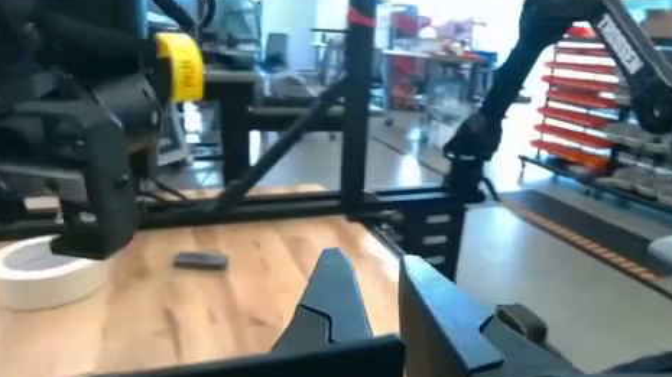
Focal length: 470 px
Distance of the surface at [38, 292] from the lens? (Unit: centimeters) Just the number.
50.0

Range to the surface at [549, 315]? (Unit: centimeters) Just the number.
186.5

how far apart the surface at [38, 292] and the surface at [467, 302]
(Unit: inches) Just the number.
21.4

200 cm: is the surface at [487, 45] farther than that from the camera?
Yes

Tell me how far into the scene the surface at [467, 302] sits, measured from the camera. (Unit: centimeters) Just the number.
7.8

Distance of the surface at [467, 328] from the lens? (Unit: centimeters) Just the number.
6.8

